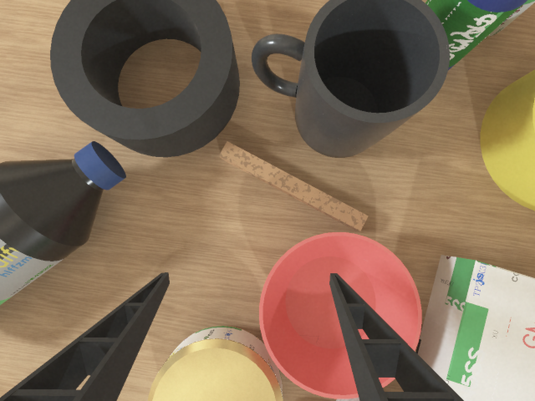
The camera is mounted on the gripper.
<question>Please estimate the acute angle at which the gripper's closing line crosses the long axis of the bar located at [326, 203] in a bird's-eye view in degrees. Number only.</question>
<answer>28</answer>
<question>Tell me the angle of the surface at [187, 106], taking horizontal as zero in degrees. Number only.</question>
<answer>0</answer>
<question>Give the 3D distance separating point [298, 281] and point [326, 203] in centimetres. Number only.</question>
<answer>6</answer>
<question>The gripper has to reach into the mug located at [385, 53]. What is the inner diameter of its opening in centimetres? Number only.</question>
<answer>6</answer>
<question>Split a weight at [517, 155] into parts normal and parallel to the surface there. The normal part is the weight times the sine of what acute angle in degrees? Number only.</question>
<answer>0</answer>
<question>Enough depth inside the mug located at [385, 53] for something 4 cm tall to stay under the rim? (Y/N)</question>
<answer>Y</answer>
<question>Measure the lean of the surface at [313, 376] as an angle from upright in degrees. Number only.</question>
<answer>24</answer>
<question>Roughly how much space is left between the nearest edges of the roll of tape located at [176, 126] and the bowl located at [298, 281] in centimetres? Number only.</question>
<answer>10</answer>
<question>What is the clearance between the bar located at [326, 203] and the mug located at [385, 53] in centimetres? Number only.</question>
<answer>3</answer>
